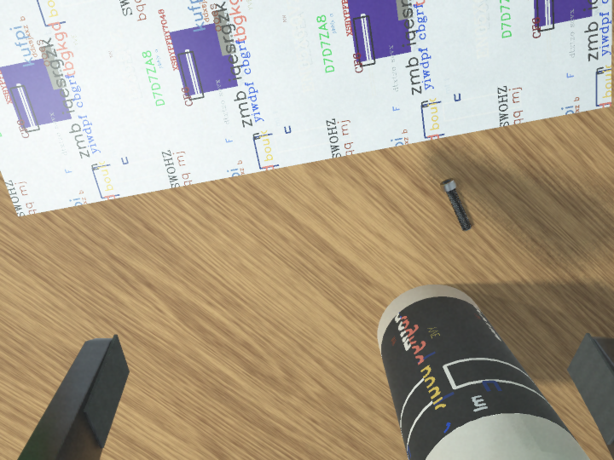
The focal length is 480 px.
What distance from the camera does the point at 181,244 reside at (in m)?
0.25

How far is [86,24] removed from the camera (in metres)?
0.22

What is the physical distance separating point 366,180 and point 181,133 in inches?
3.67

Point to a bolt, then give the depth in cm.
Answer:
[455,203], 23.9 cm

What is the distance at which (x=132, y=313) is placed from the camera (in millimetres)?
264

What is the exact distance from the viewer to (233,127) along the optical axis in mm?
233

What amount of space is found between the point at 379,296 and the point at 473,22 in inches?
5.56

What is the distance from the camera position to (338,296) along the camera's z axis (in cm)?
26.0

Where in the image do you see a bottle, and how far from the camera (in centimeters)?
[463, 384], 17.8 centimeters

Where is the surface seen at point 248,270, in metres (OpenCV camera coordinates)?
(-0.031, 0.021, 0.256)

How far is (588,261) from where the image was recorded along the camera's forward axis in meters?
0.25

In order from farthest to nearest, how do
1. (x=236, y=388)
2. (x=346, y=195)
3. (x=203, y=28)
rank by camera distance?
(x=236, y=388), (x=346, y=195), (x=203, y=28)

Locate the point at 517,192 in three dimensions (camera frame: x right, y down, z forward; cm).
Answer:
(10.5, -1.9, 24.3)

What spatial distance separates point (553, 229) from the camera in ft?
0.82

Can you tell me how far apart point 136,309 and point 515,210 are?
207 millimetres

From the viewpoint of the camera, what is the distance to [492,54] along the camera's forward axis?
22.3 centimetres

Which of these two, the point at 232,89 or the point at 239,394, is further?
the point at 239,394

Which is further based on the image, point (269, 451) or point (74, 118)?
point (269, 451)

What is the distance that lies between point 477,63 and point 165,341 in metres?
0.21
